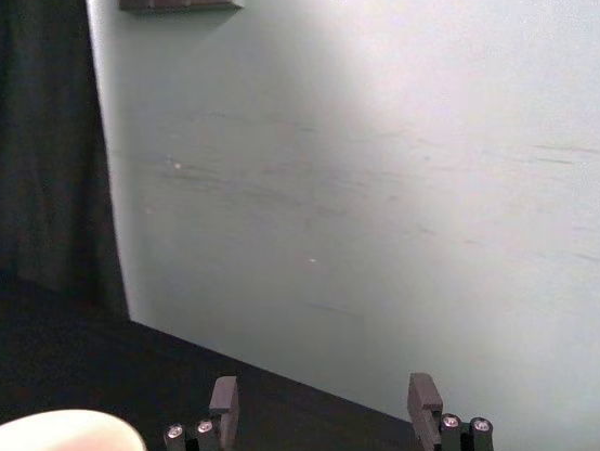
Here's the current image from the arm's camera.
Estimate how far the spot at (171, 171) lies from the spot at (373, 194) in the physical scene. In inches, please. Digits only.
17.2
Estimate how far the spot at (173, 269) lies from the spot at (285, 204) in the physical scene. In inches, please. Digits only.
13.1
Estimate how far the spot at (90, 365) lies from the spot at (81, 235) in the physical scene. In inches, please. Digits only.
18.2
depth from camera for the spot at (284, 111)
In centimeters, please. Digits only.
75.9
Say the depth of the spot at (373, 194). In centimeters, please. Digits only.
71.7
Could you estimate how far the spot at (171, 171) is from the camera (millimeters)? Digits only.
898
